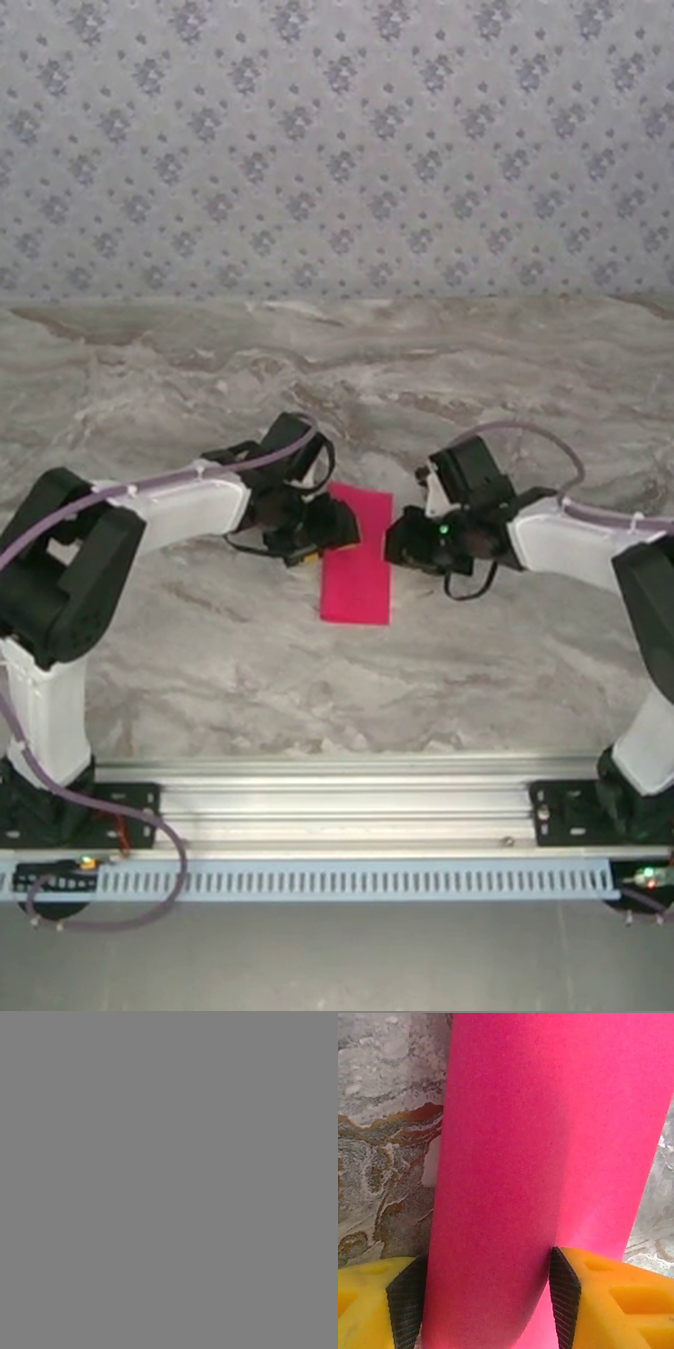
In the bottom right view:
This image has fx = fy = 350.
Side offset from my fingertips to the paper seen at (563, 1079)? 2 cm right.
wrist cam: the paper seen at (563, 1079) above or below the jaws' center line, how far 5 cm up.
How far is the paper seen at (563, 1079) from me, looking through this camera? 8 cm.
